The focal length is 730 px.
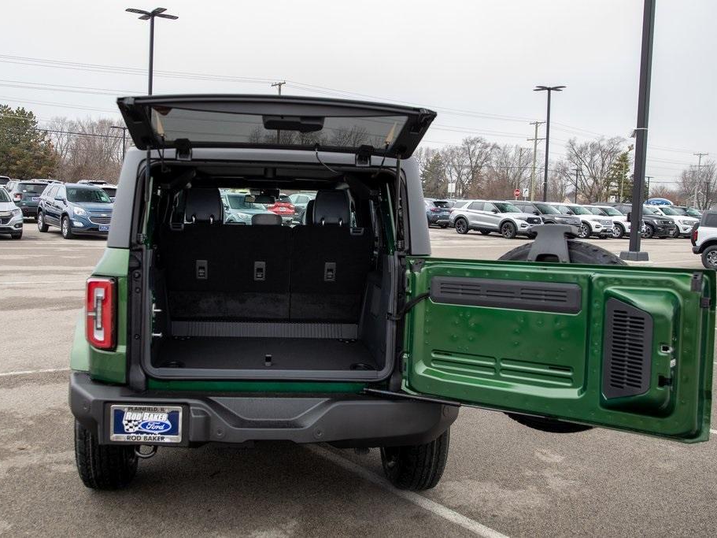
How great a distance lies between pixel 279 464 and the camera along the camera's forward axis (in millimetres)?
4436

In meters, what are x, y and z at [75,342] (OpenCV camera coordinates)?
(-1.48, 0.38, 3.78)

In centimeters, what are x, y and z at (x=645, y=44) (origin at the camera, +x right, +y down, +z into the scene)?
(579, -453, 1485)

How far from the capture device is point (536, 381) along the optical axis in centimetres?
315

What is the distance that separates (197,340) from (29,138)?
229 ft

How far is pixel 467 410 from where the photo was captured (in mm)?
5965

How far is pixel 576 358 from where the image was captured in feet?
9.98

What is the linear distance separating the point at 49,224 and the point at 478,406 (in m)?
25.1

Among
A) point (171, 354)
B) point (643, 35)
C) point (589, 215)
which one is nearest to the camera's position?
point (171, 354)

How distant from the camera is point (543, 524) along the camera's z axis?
12.3 ft

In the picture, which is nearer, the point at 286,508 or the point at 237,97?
the point at 237,97

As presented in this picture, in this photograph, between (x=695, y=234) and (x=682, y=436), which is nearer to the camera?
(x=682, y=436)

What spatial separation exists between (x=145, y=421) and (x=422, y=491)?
5.38 ft

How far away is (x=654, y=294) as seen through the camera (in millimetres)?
2841

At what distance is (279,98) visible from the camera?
3185mm

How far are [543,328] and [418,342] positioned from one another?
23.8 inches

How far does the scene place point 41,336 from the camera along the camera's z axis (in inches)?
316

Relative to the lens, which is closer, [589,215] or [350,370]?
[350,370]

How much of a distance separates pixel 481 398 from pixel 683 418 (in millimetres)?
821

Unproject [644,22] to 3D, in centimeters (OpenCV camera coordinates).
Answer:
(575, -495, 1479)

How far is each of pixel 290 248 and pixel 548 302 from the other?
2.35m

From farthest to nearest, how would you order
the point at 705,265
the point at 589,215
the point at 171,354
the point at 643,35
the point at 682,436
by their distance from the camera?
the point at 589,215 → the point at 705,265 → the point at 643,35 → the point at 171,354 → the point at 682,436

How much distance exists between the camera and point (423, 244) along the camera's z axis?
12.7 ft
